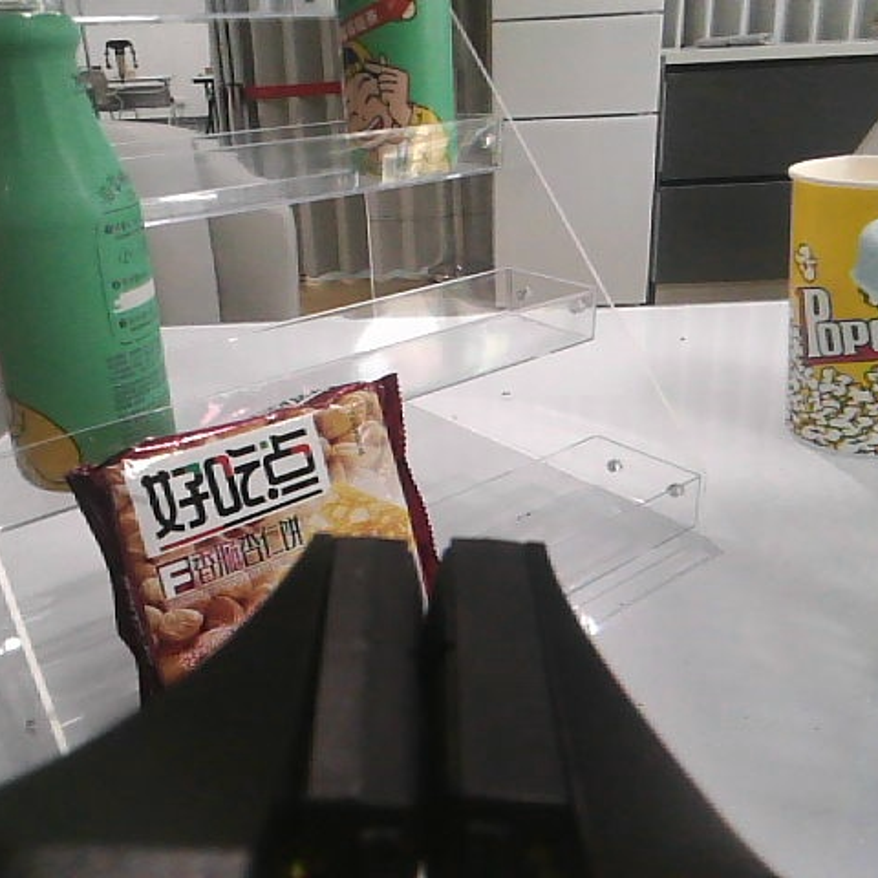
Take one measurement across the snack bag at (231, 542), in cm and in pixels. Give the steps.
Actual span ≈ 13.4 cm
Opposite edges: (112, 582), (414, 482)
Apparent span = √((414 - 112)² + (582 - 482)²) = 318 px
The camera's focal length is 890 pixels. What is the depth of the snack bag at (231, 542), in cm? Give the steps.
Depth = focal length × actual span / apparent span = 890 × 13.4 / 318 = 37.5 cm
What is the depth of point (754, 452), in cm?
59.8
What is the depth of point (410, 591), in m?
0.103
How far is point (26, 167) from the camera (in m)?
0.325
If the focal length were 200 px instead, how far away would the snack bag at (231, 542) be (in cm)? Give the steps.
Depth = focal length × actual span / apparent span = 200 × 13.4 / 318 = 8.4 cm
